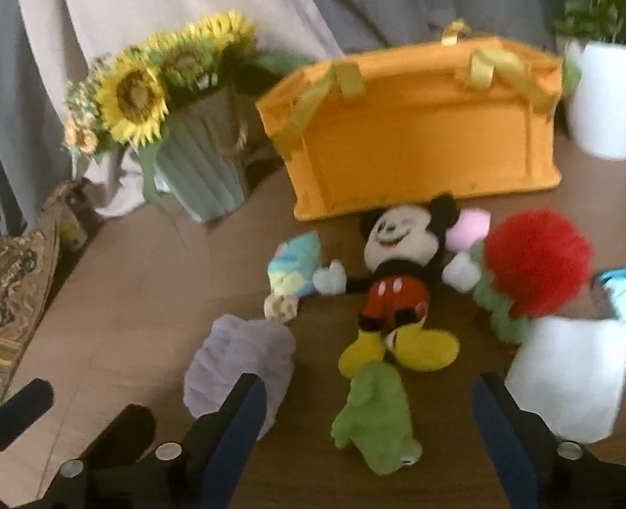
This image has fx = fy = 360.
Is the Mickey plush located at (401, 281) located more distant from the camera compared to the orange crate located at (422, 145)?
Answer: nope
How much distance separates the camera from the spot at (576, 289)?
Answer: It's roughly 179 mm from the lens.
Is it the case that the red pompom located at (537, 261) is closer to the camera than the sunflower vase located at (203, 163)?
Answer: yep
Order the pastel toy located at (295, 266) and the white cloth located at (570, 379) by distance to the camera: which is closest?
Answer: The white cloth, it seems.
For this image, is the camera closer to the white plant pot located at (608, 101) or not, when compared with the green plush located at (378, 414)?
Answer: nope
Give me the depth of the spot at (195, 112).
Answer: About 386 mm.
